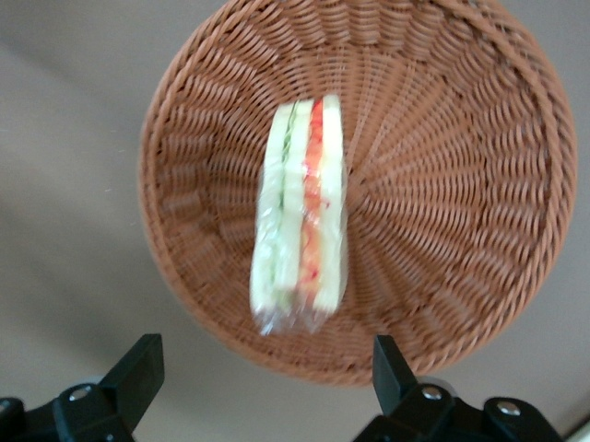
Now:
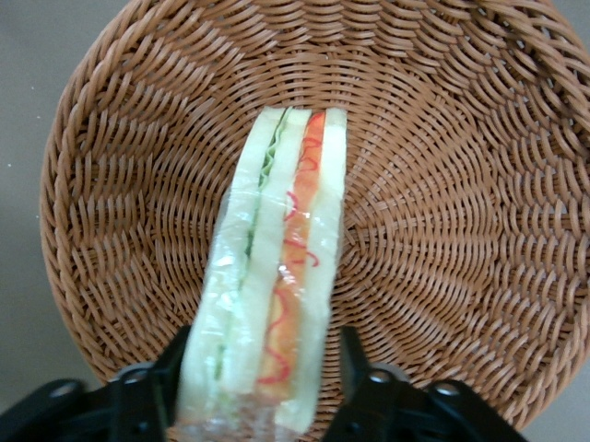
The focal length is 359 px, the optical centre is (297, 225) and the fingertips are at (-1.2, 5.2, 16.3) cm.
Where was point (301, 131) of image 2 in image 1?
[308, 117]
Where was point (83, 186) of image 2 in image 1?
[165, 190]
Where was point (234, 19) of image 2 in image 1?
[245, 49]
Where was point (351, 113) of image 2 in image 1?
[344, 95]
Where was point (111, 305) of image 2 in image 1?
[197, 274]
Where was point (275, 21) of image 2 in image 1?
[274, 42]
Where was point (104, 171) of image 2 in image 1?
[176, 178]
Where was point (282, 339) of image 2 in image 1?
[310, 256]
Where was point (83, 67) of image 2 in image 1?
[153, 108]
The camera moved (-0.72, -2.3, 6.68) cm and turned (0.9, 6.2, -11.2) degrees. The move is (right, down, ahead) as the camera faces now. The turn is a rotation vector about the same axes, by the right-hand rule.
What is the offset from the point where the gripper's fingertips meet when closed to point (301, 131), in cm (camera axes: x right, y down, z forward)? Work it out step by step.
Same point in image 1: (308, 117)
Lens distortion: small, but the point shifts too little to triangulate reliably
Estimated depth ~ 17.0 cm
Right of the camera = (x - centre x) * depth / focal length = (301 - 297) * 17.0 / 359 = 0.2 cm
Down from the camera = (y - centre y) * depth / focal length = (131 - 225) * 17.0 / 359 = -4.5 cm
Offset = (right, down, depth) - fingertips = (0.2, -4.5, 17.0) - (-1.2, 5.2, 16.3) = (1.4, -9.7, 0.7) cm
Between the fingers? no
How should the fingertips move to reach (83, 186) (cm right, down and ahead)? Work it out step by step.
Same point in image 1: (165, 190)
Lens distortion: small
With the camera's turn undone = (165, 190) rotated by (-0.9, -6.2, 11.2) degrees = (129, 164)
Parallax in x = 129 - 83 = 46 px
Pixels from centre = 129 - 297 = -168 px
Depth = (focal length * move right - pixels from centre * move ahead) / parallax = (359 * (-0.72) - (-168) * 6.68) / 46 = (-258.48 - (-1122.24)) / 46 = 863.76 / 46 = 18.8 cm
Right of the camera ~ -11.4 cm
Down from the camera ~ -2.1 cm
Offset = (right, down, depth) - fingertips = (-11.4, -2.1, 18.8) - (-1.2, 5.2, 16.3) = (-10.2, -7.3, 2.5) cm
Between the fingers? no
